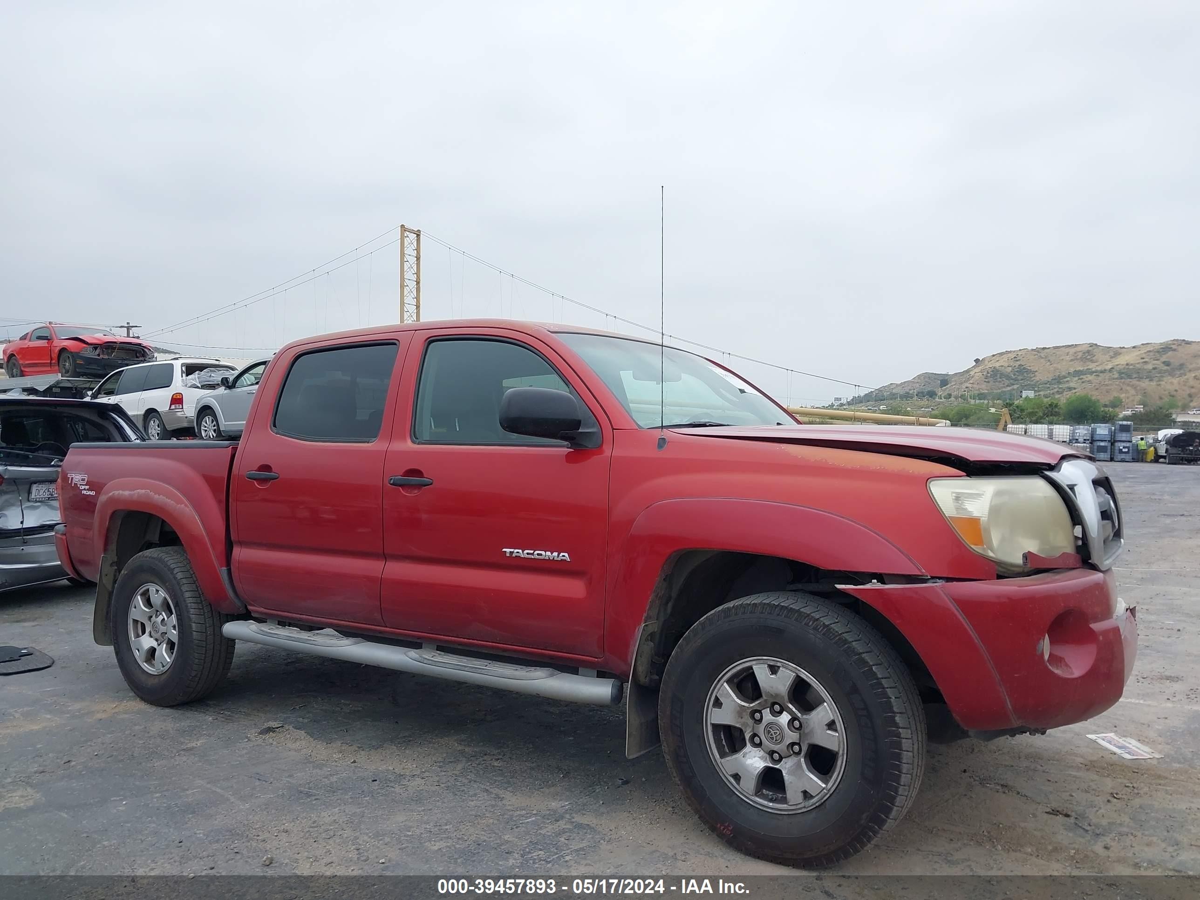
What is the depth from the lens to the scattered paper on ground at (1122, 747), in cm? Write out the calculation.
Edge pixels: (1086, 736), (1158, 757)
Physical size parallel to the image plane ≈ 33.1 cm
Size in pixels = √((1158 - 1086)² + (757 - 736)²) = 75 px
Focal length ≈ 900 px
Distance = focal length · physical size / size in pixels = 900 · 33.1 / 75 = 397.2 cm
